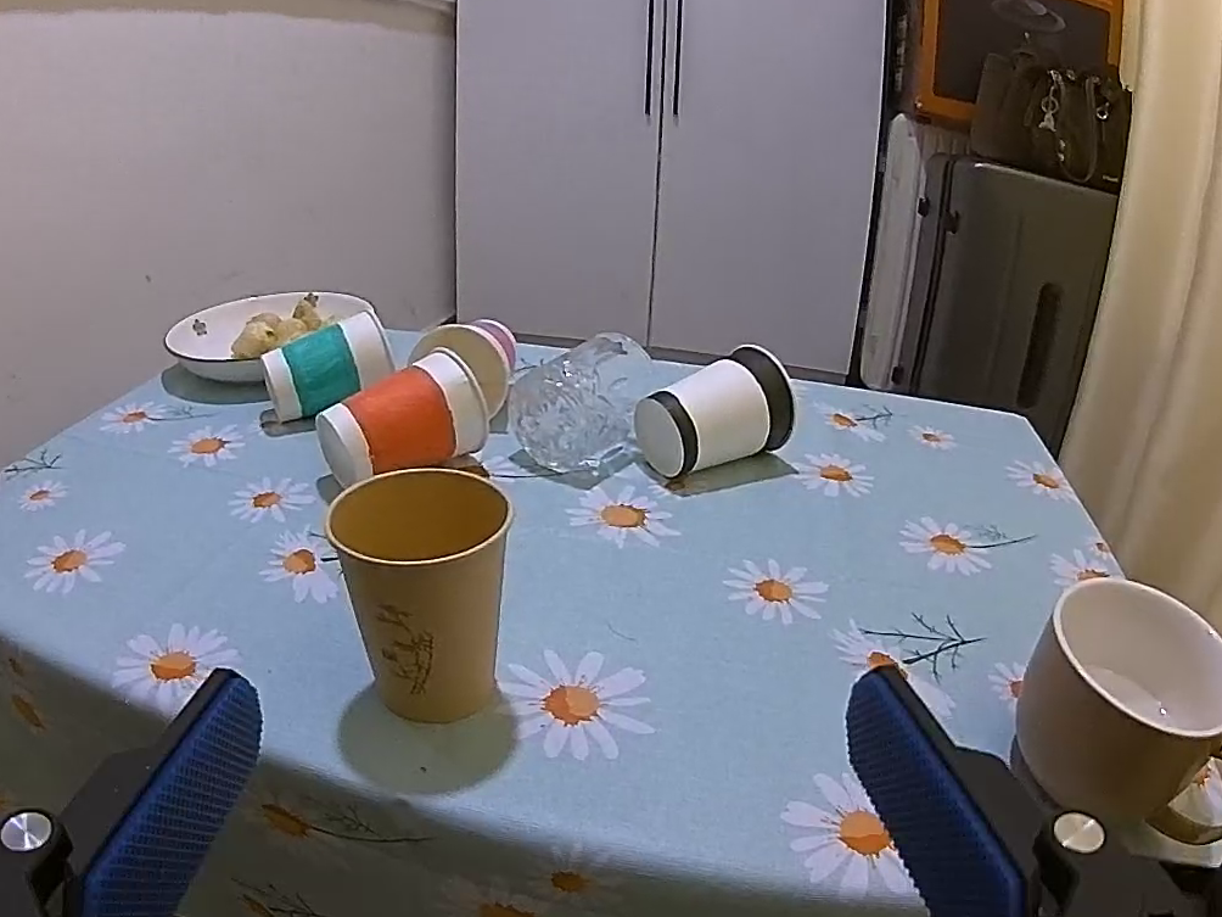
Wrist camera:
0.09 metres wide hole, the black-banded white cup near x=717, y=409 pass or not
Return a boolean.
true

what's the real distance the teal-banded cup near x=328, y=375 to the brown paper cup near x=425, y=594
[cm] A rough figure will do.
about 32 centimetres

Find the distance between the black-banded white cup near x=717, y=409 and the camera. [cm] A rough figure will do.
about 46 centimetres

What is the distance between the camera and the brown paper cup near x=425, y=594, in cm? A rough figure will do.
about 25 centimetres

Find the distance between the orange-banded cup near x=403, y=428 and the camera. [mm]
about 440 millimetres

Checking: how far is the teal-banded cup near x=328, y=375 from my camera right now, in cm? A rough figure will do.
about 53 centimetres

